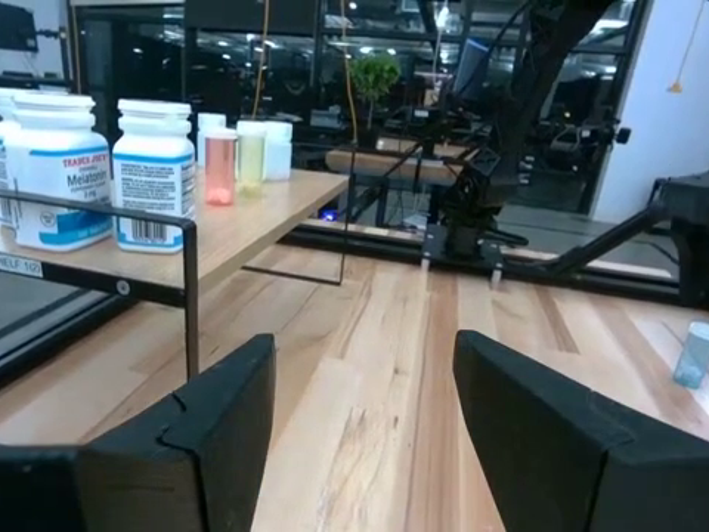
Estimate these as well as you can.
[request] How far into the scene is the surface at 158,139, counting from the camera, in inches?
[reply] 10.0
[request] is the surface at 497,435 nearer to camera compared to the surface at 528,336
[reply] yes
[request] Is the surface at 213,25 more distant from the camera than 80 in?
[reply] yes
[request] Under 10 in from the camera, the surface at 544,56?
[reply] no
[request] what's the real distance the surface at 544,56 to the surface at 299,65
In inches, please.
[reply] 101.6
